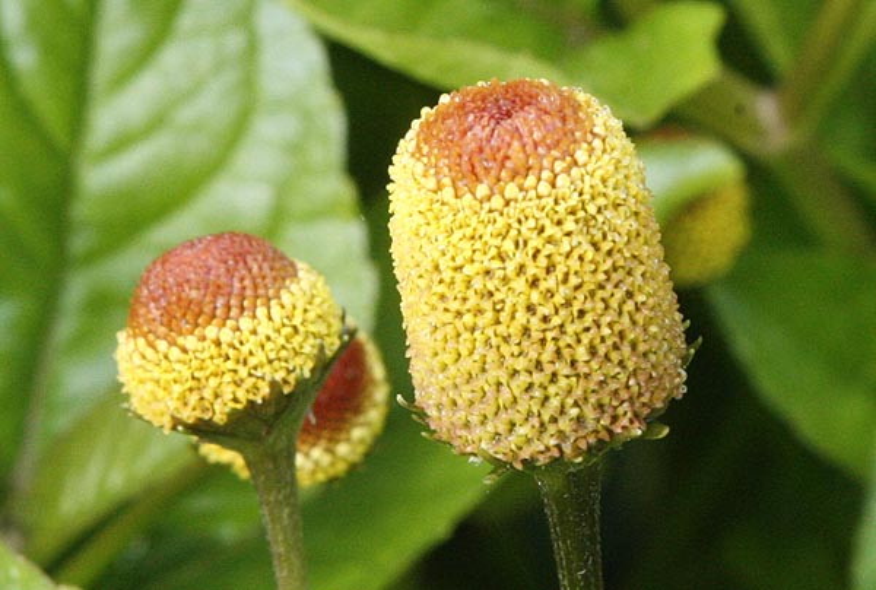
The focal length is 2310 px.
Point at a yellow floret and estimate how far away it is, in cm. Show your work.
Location: (532, 276)
Opposite edges: (491, 83), (570, 460)
Apparent span = √((570 - 491)² + (460 - 83)²) = 385 px
Physical span ≈ 2.3 cm
Distance = focal length × physical span / apparent span = 2310 × 2.3 / 385 = 13.8 cm
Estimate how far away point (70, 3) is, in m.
0.205
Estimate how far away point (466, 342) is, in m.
0.138
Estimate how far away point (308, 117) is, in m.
0.203
